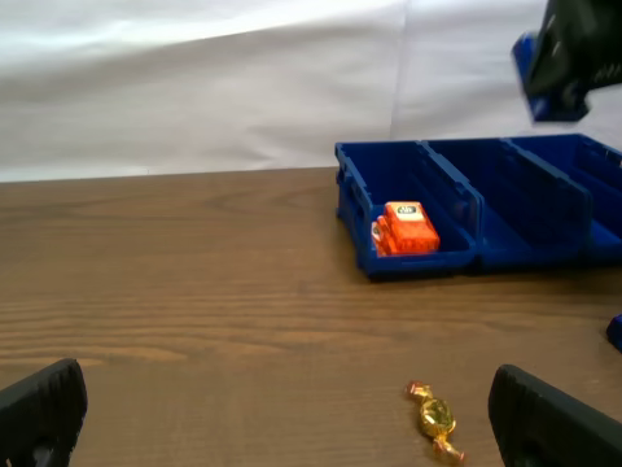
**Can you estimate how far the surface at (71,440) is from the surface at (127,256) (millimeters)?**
Close to 353 millimetres.

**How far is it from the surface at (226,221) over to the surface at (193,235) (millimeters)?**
The distance is about 44 millimetres.

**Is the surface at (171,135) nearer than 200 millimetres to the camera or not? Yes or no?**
no

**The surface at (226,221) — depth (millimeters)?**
It's roughly 483 millimetres from the lens.

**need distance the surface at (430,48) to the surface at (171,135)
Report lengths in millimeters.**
Estimated: 356 millimetres.

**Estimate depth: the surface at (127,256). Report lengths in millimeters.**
That's 418 millimetres.

